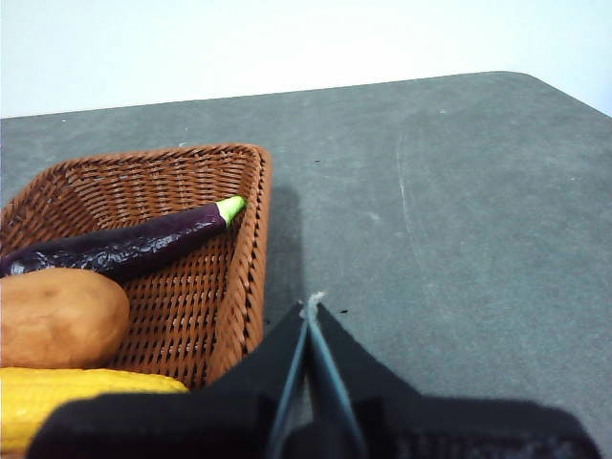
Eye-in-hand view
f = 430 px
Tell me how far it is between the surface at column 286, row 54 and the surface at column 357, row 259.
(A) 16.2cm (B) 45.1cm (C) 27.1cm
B

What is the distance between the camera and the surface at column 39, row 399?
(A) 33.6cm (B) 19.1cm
B

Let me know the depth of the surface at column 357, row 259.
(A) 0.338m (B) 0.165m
A

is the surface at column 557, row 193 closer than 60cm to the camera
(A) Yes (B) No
A

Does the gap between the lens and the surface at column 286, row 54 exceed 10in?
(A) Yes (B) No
A

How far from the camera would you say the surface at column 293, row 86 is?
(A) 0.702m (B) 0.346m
A

